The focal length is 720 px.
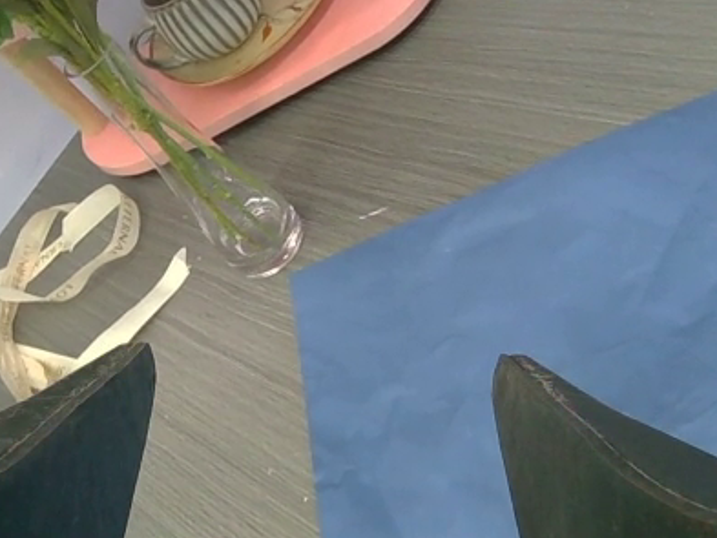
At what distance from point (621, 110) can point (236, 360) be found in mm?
321

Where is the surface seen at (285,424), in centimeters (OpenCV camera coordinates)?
(-4.9, 10.5, 47.9)

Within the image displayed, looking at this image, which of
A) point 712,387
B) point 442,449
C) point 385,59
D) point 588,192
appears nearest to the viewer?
point 712,387

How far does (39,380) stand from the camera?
0.595 metres

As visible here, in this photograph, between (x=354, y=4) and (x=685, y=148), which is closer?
(x=685, y=148)

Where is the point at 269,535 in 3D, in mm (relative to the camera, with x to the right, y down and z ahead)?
(-56, 167, 443)

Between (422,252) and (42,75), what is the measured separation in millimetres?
409

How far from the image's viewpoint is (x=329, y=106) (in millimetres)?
619

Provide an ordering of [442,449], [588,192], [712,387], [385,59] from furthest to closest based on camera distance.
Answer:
[385,59] > [588,192] > [442,449] > [712,387]

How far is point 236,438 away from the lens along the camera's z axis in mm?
490

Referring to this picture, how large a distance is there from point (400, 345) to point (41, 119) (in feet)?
1.882

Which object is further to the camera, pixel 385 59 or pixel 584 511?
pixel 385 59

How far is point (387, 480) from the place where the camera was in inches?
16.85

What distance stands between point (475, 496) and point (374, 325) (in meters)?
0.137

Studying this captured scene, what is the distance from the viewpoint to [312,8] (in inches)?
24.75

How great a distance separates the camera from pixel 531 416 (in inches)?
4.85

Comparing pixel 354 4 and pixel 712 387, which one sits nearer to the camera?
pixel 712 387

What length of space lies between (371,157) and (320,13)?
165 millimetres

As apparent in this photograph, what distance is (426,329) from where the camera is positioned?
47.0cm

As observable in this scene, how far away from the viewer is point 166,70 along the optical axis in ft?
2.132

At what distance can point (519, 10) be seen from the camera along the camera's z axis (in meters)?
0.580

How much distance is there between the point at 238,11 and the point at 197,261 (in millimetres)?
220

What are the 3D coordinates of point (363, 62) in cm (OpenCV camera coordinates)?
(0.4, -18.0, 62.8)
